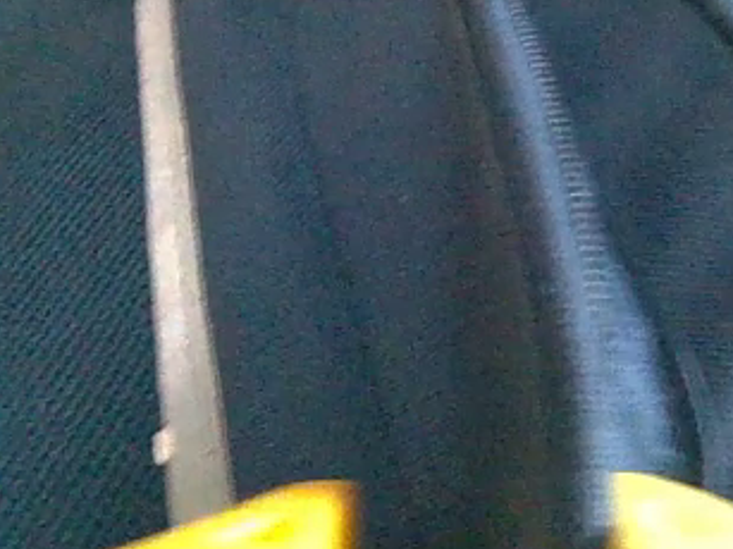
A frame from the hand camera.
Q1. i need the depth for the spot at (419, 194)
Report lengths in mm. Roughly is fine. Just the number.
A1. 119

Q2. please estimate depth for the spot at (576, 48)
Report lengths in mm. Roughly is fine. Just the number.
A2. 155

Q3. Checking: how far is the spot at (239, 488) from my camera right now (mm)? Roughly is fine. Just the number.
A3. 111

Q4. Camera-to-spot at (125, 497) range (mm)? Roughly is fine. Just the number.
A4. 127

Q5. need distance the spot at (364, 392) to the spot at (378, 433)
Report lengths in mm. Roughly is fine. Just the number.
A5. 6

